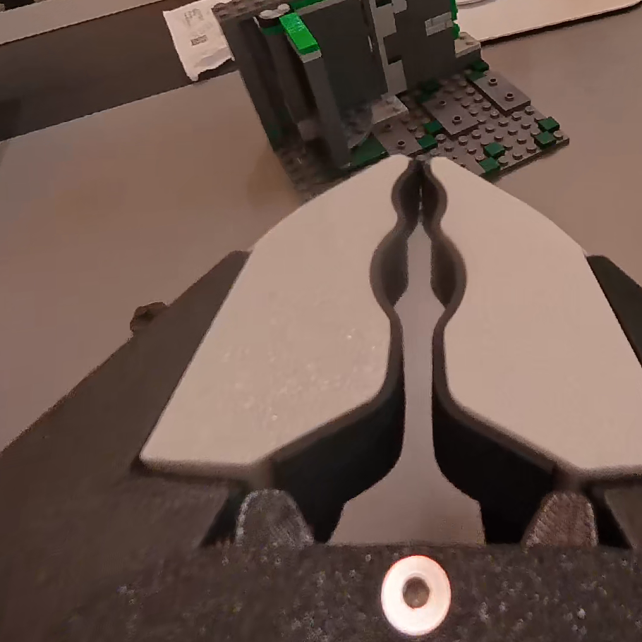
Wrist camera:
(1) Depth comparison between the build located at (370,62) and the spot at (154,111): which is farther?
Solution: spot at (154,111)
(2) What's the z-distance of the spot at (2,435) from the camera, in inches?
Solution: 9.7
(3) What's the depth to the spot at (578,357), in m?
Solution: 0.074
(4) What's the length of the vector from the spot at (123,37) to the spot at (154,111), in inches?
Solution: 4.4
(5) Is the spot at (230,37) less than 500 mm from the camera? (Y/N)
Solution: Y
